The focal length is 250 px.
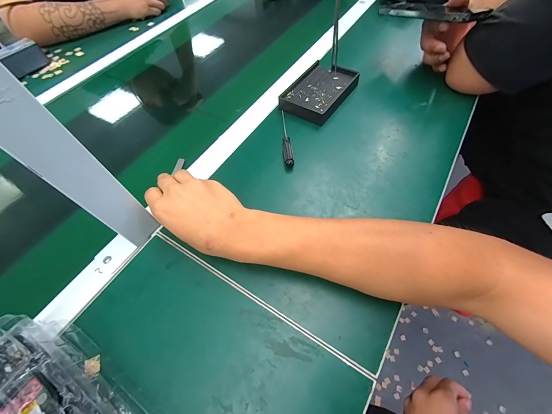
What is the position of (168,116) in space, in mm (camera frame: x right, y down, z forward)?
(-457, -386, 1070)

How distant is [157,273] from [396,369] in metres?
0.864

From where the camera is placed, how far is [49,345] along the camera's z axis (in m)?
0.224

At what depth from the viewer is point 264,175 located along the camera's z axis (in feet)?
1.211

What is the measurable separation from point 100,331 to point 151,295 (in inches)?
2.35

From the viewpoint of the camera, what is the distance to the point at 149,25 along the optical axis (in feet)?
2.274

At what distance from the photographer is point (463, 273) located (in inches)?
8.42

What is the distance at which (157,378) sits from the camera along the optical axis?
0.805ft

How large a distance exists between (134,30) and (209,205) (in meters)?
0.704

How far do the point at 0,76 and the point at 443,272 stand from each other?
0.357 m

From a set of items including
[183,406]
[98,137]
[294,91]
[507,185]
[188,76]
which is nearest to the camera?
[183,406]

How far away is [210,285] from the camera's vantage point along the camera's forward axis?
0.292 m

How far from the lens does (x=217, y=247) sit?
0.879 ft

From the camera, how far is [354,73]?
45.4 centimetres

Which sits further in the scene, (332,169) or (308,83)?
(308,83)

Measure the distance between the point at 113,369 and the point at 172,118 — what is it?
40.31 inches

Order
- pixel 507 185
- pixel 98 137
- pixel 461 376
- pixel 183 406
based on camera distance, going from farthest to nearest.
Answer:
pixel 98 137, pixel 461 376, pixel 507 185, pixel 183 406

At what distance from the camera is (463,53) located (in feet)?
1.299

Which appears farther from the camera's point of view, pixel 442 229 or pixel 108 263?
pixel 108 263

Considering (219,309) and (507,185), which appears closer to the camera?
(219,309)

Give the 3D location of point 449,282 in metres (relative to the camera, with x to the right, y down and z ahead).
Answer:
(0.150, 0.065, 0.217)

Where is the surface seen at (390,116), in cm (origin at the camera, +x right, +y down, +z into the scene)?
(19.4, -15.3, 42.5)

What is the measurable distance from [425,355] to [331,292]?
2.666 ft
